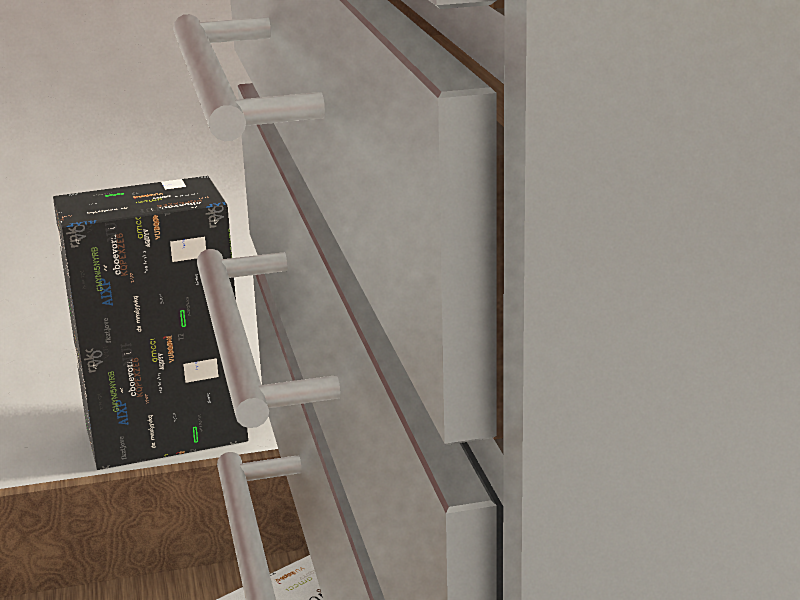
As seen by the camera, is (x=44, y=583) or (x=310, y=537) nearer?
(x=310, y=537)

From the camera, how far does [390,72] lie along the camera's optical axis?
299 mm

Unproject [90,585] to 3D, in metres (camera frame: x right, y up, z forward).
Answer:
(-0.171, -0.158, 0.729)

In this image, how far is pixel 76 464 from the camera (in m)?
0.880

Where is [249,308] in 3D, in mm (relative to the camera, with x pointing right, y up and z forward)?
(-126, -7, 1103)

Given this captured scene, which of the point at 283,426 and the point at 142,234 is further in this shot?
the point at 142,234

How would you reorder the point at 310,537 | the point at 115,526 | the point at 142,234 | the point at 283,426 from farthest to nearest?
the point at 142,234 → the point at 115,526 → the point at 283,426 → the point at 310,537

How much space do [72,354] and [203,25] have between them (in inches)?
23.16

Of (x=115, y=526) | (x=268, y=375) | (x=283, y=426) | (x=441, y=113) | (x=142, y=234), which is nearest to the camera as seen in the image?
(x=441, y=113)

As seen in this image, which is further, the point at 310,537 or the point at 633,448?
the point at 310,537

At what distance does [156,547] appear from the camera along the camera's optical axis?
73.1cm

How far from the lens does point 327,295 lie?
1.434ft

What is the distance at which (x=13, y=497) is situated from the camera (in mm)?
699

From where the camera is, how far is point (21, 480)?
0.863 metres

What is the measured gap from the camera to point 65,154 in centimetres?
151.2

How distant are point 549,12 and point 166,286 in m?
0.628

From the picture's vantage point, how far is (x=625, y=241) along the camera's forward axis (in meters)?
0.258

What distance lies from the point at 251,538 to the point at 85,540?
0.232m

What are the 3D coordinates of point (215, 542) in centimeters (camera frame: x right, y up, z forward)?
(-10.3, -13.6, 73.8)

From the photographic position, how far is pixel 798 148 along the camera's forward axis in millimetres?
259

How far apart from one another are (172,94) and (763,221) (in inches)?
60.78

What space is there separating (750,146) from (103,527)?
0.538 m

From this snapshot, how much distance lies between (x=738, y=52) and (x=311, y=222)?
0.792 ft
